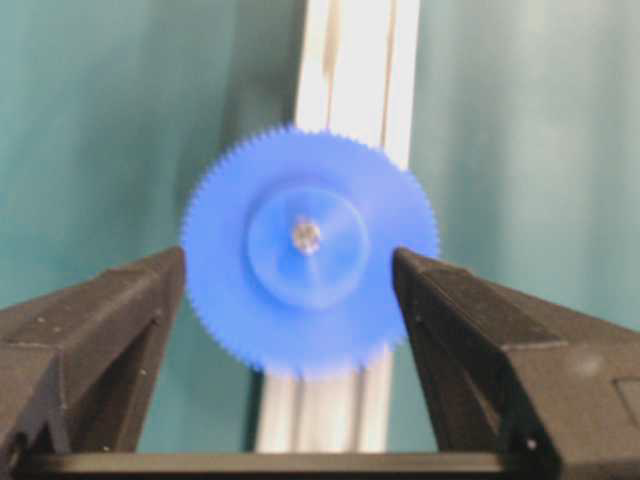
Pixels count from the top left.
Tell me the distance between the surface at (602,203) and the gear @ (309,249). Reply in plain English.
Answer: Estimated: 177 millimeters.
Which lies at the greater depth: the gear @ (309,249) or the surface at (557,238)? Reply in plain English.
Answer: The surface at (557,238) lies farther out.
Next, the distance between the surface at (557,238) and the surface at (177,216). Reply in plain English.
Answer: About 211 millimeters apart.
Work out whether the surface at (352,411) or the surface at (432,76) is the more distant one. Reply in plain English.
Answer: The surface at (432,76) is farther.
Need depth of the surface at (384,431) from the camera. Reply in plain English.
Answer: It's 325 millimeters away.
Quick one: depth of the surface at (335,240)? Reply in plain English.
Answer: Roughly 294 millimeters.
